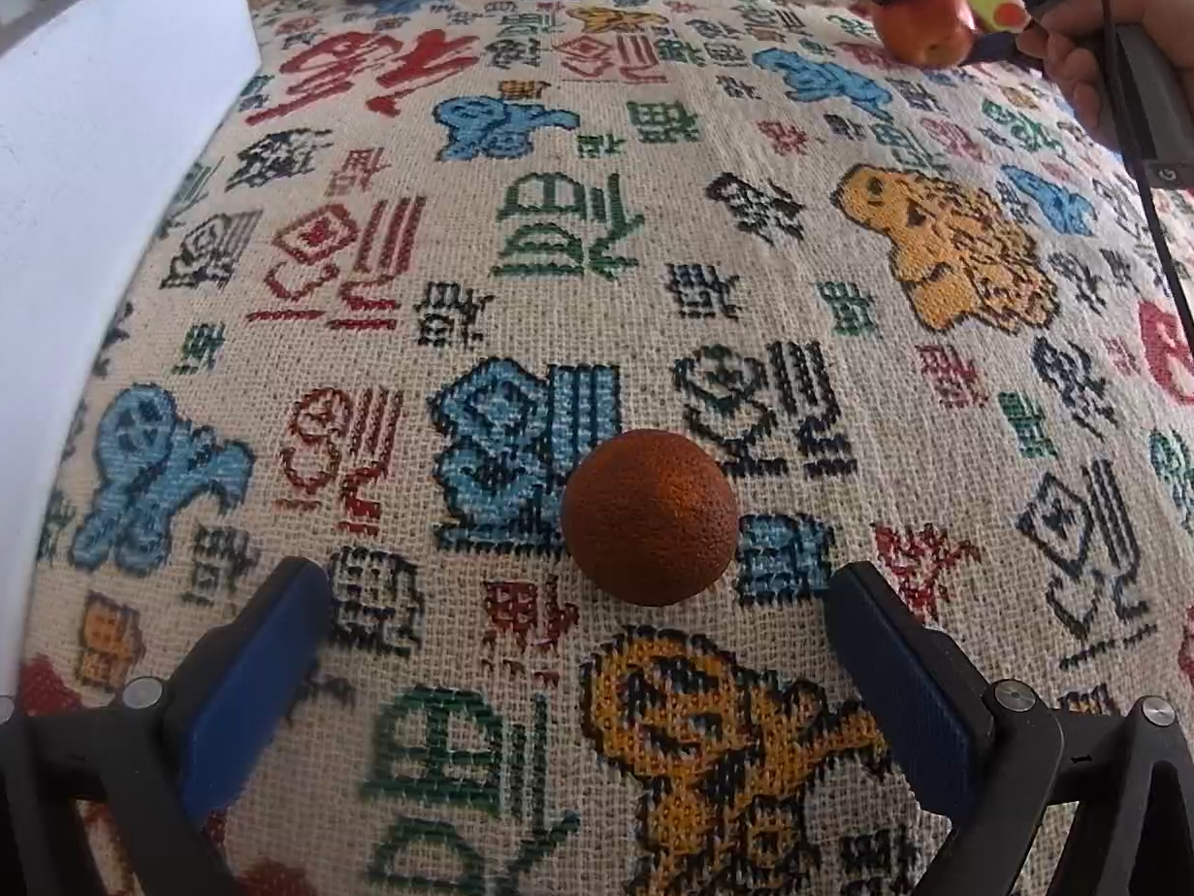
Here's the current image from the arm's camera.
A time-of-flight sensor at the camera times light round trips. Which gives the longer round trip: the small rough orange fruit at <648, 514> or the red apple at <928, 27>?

the red apple

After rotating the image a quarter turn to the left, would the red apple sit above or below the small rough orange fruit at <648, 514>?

above

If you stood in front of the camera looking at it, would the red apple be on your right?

no

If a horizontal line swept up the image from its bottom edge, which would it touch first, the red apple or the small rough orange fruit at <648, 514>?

the small rough orange fruit

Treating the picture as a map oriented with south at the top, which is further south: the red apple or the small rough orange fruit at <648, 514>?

the red apple

